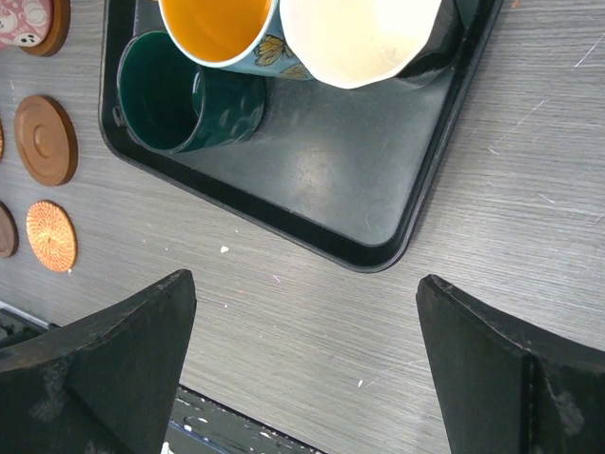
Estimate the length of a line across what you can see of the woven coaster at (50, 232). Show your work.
True size ≈ 9.8 cm
Edge pixels: (37, 202), (65, 271)
Size in the image = √((65 − 37)² + (271 − 202)²) = 74 px
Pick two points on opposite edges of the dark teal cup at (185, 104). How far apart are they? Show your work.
True size ≈ 11.0 cm
Edge pixels: (118, 72), (250, 135)
Size in the image = √((250 − 118)² + (135 − 72)²) = 146 px
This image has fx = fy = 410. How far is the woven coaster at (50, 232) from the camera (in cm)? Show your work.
Distance = focal length × true size / size in the image = 410 × 9.8 / 74 = 54.3 cm
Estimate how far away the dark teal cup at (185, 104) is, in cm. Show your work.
Distance = focal length × true size / size in the image = 410 × 11.0 / 146 = 30.9 cm
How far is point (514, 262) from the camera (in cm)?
29.6
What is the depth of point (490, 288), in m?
0.308
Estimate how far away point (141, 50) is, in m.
0.310
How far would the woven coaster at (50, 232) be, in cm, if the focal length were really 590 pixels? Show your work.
Distance = focal length × true size / size in the image = 590 × 9.8 / 74 = 78.1 cm
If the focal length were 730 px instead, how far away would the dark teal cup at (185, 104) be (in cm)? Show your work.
Distance = focal length × true size / size in the image = 730 × 11.0 / 146 = 55.0 cm
